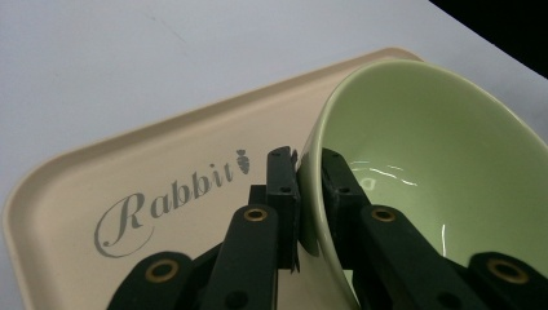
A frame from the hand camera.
Q: What is the distance between the camera and the spot at 52,149?
A: Maybe 17 cm.
Q: How far apart are the spot at 52,149 and the spot at 144,178 in real space, point to point?
A: Just about 6 cm.
Q: Judging by depth only, is the spot at 144,178 nearer to the viewer than the spot at 362,173?
A: No.
Q: how far past the spot at 496,160 is the spot at 66,60, depth-wise
A: 10 cm farther.
Q: What is the depth value of the spot at 477,150?
A: 12 cm or so.
Q: What distance separates the spot at 482,65 from the camera?
A: 38 cm.
